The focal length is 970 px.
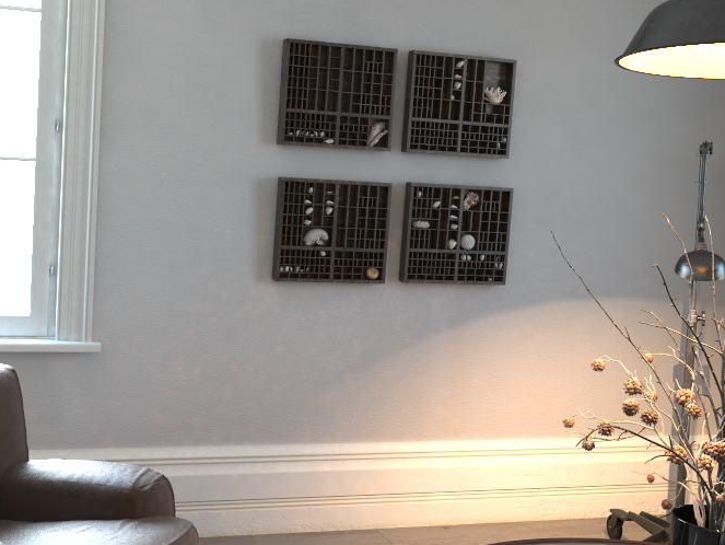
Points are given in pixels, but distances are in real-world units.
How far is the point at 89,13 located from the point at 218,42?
1.65ft

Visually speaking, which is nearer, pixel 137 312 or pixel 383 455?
pixel 137 312

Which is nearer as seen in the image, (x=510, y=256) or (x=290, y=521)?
(x=290, y=521)

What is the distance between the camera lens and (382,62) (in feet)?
12.8

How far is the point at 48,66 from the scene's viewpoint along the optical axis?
356 centimetres

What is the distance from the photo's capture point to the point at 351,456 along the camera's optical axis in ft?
13.3

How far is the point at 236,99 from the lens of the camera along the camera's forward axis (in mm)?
3782

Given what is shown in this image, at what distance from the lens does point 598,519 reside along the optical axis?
175 inches

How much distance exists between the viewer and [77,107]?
3559mm

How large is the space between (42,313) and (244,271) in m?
0.80

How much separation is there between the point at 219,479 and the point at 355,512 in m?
0.61

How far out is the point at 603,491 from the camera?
447 centimetres

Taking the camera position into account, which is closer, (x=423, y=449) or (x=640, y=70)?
(x=640, y=70)

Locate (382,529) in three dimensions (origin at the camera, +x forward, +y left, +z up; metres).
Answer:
(4.10, -0.08, -1.07)

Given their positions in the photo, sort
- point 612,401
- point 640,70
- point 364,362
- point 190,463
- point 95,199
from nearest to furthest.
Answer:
point 640,70 < point 95,199 < point 190,463 < point 364,362 < point 612,401

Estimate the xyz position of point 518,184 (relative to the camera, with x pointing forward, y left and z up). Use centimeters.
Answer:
(424, -67, 38)

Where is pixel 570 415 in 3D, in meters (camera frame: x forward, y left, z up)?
(4.43, -0.92, -0.63)

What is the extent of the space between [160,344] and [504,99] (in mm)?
1773

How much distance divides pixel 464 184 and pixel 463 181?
0.01 m

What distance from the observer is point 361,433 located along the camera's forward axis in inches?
161

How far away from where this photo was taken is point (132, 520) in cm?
267

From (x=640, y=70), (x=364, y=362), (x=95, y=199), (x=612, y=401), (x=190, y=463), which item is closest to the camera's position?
(x=640, y=70)

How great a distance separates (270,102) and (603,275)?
5.57ft
